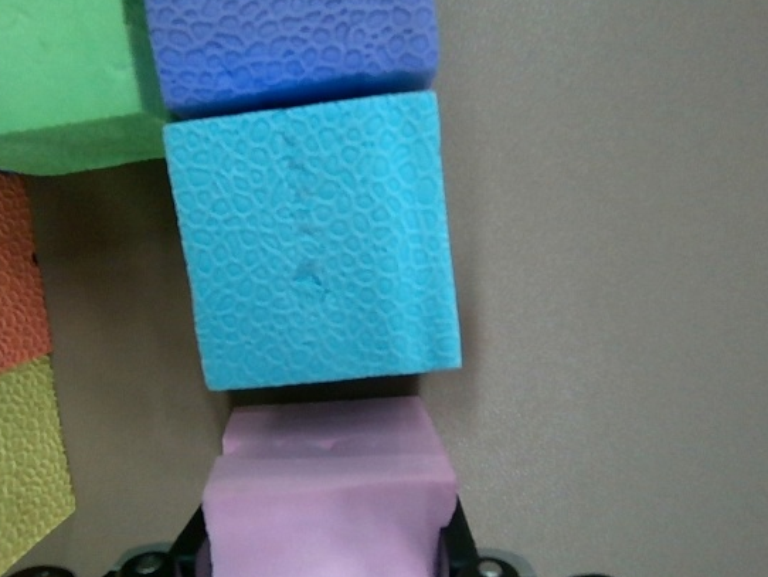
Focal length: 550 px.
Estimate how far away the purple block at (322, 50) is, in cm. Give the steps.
Physical size ~ 5.8 cm
Edges: (153, 50), (437, 50)
Size in the image = 437 - 153 = 284 px
Distance from the camera = focal length * physical size / size in the image = 550 * 5.8 / 284 = 11.2 cm
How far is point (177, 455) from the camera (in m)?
0.192
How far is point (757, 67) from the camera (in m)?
0.160
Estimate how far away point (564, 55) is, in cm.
16.2
